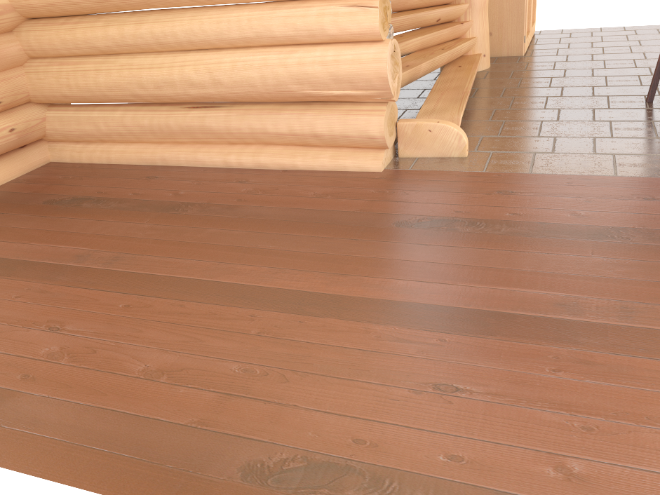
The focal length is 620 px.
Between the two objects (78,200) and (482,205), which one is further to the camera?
(78,200)

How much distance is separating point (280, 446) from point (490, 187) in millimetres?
2456

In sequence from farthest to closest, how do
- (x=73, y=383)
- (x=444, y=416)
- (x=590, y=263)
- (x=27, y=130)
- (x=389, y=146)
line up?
(x=27, y=130), (x=389, y=146), (x=590, y=263), (x=73, y=383), (x=444, y=416)

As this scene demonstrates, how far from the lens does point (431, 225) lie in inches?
140

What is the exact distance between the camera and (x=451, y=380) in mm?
2335

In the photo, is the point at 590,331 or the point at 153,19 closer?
the point at 590,331

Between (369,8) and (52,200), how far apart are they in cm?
266

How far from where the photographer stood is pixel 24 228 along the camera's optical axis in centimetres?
412

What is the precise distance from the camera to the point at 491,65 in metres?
7.35

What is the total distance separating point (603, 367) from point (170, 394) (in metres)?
1.64

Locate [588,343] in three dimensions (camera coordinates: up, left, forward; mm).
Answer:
(-378, -1013, 2454)

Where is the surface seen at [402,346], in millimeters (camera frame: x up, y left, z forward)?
(-406, -298, 2551)

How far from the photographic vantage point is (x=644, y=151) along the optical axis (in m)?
4.29

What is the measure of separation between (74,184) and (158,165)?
2.18ft

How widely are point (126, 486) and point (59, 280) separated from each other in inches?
67.0

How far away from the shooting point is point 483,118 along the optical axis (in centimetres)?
539

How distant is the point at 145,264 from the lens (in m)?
3.46

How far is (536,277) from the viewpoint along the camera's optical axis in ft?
9.65

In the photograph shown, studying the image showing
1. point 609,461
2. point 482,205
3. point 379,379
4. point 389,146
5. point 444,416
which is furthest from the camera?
point 389,146

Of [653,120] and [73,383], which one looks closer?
[73,383]

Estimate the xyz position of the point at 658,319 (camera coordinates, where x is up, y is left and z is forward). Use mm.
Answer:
(-293, -1343, 2554)

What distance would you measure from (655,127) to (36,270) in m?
4.43

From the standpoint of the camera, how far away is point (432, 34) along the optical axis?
20.8ft
